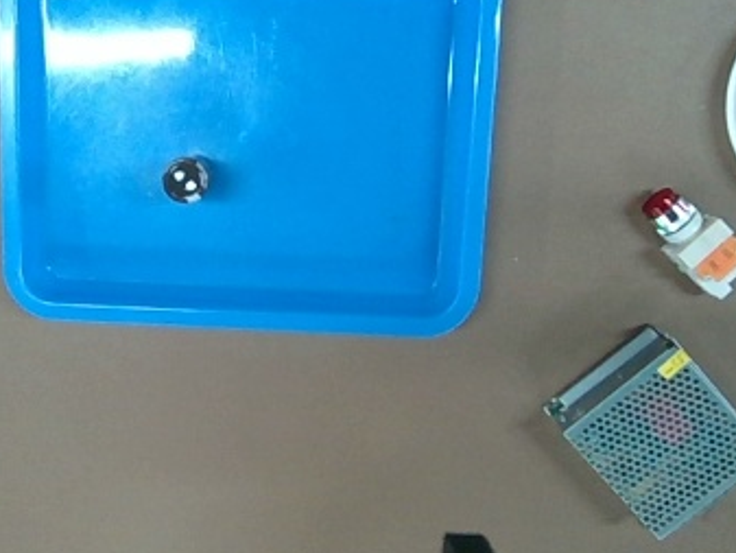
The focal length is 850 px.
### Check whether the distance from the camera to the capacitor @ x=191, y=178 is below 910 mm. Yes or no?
Yes.

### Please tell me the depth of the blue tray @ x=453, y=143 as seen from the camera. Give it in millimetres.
About 600 mm from the camera.

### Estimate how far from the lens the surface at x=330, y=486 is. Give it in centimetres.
I'd say 65.1 cm.

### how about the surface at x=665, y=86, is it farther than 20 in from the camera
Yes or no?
Yes.

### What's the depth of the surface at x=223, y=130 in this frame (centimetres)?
I'd say 59.1 cm.

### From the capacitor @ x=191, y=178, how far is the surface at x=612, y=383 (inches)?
It's about 12.8 in.

